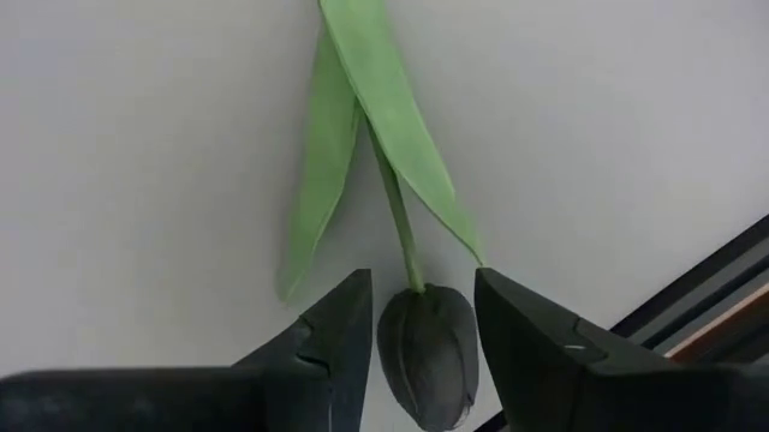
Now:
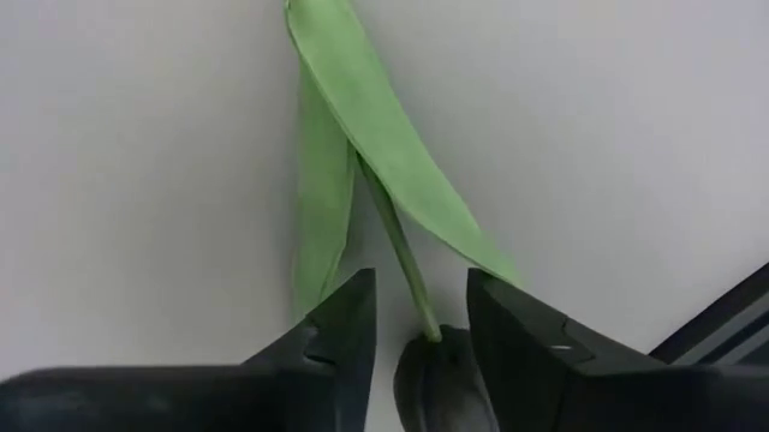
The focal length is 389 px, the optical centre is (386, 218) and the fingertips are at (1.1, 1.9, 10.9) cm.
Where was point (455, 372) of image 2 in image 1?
[437, 322]
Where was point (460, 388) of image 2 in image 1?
[441, 338]
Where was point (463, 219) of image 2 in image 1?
[442, 181]
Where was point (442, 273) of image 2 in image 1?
[428, 238]
